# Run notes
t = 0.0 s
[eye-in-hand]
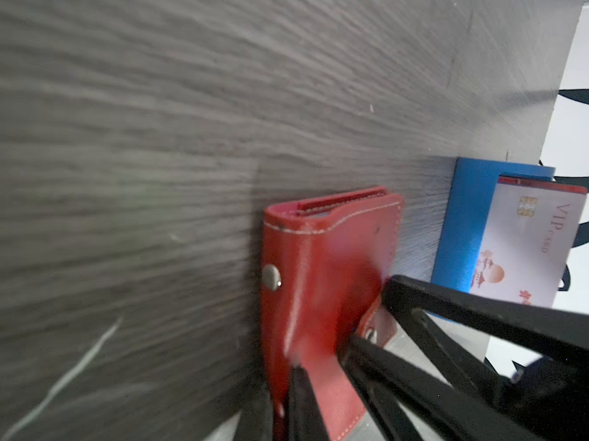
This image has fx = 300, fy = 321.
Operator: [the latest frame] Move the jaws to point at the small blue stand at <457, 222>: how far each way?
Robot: 12.4 cm right; 0.0 cm up
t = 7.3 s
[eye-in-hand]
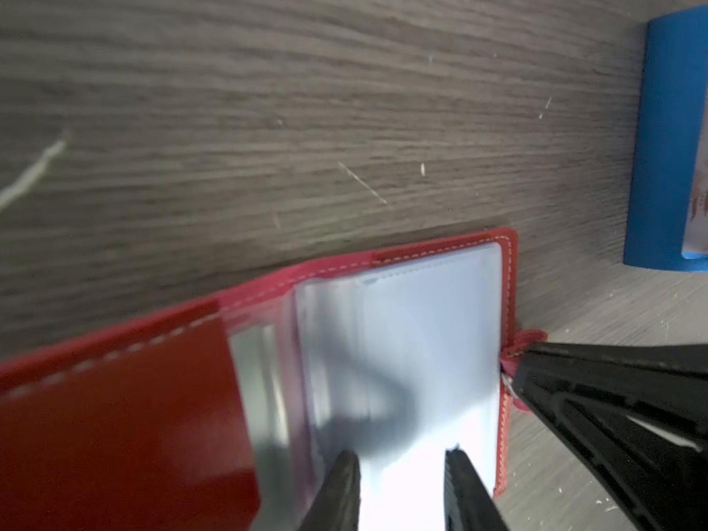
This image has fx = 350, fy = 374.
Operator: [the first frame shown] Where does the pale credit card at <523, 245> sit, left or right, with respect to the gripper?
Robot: right
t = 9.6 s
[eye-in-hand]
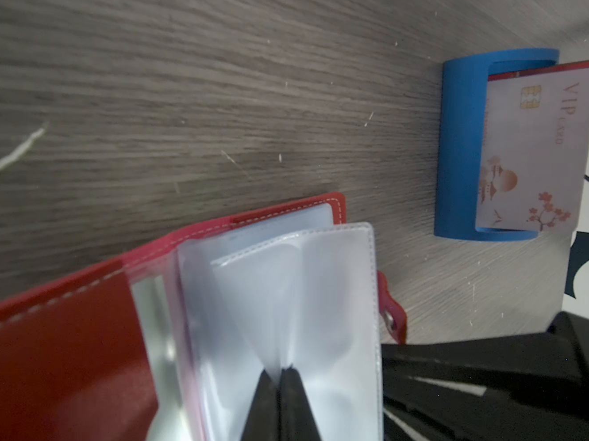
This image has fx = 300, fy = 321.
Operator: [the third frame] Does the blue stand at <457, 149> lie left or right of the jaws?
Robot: right
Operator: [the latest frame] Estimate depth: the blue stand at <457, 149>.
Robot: around 18.5 cm
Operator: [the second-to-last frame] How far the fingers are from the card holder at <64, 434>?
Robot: around 7.1 cm
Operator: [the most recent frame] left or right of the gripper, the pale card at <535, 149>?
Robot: right
